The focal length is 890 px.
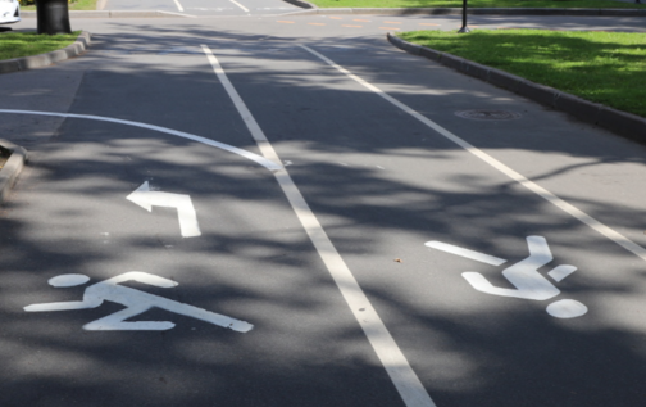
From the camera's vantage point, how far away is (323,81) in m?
12.7

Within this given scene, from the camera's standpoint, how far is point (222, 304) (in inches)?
188

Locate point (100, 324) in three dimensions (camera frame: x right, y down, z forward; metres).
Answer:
(-1.10, 0.59, 4.57)

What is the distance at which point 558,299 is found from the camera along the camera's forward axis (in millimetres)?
4772

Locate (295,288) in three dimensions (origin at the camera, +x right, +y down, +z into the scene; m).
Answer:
(-0.15, 0.46, 4.97)

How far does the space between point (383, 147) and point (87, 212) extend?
3029mm

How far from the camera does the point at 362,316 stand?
4.60 meters

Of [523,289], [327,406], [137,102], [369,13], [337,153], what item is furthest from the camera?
[369,13]

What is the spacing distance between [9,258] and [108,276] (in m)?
0.76

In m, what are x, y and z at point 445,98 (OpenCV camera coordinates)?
(1.57, -1.34, 11.28)

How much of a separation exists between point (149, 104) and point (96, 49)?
6.85m

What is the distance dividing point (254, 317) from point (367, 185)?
268 cm

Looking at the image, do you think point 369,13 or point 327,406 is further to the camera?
point 369,13

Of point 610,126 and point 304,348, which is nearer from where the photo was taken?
point 304,348

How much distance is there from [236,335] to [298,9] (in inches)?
959

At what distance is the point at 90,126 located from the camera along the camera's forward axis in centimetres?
953

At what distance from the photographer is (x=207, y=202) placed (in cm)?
666

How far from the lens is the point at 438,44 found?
636 inches

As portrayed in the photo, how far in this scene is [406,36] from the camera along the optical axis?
17752 millimetres

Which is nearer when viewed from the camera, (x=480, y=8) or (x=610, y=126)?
(x=610, y=126)

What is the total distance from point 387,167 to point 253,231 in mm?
2016

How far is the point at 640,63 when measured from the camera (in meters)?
13.1

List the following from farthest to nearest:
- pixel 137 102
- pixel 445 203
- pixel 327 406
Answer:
pixel 137 102 > pixel 445 203 > pixel 327 406
